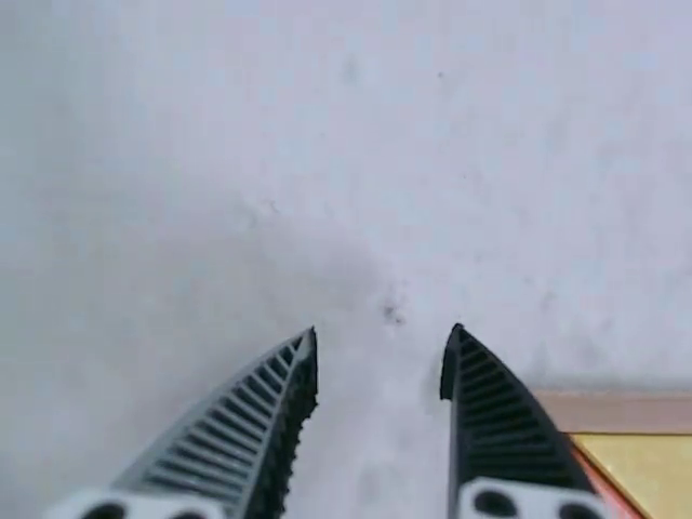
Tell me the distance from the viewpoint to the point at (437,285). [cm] Estimated at 14.9cm.
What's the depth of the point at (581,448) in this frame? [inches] 5.7in or so.
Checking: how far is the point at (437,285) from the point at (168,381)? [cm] Best guess: 8.6cm.
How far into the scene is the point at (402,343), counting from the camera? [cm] Approximately 14.8cm.
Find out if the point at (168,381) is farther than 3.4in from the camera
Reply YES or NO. YES
